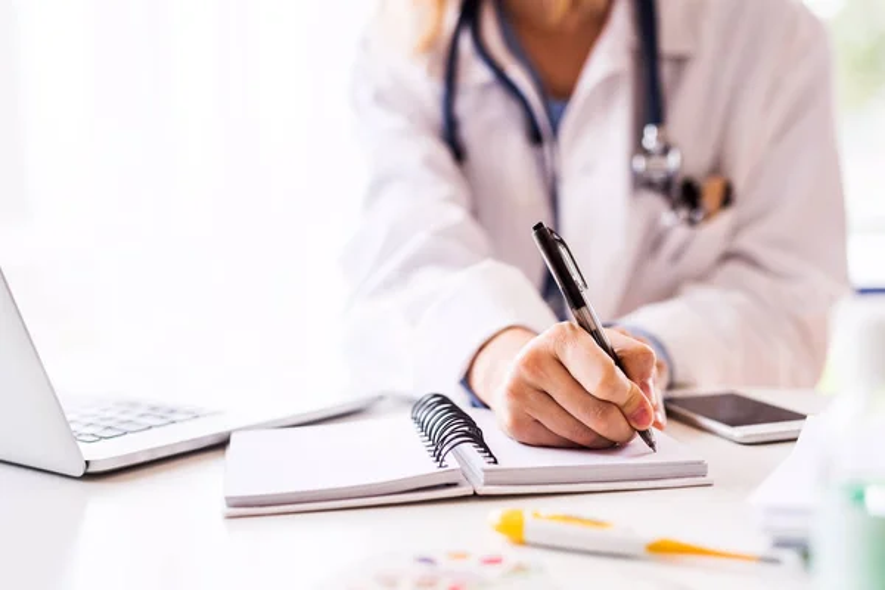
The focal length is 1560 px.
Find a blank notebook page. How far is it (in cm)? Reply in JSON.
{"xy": [331, 463], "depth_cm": 89.1}
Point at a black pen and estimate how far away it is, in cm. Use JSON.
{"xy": [577, 297], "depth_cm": 88.1}
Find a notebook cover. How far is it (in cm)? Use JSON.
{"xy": [354, 502], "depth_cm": 83.5}
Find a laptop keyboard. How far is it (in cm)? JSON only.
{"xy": [124, 418], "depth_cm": 103.4}
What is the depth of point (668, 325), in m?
1.221
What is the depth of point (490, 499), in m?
0.849
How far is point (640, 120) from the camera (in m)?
1.400
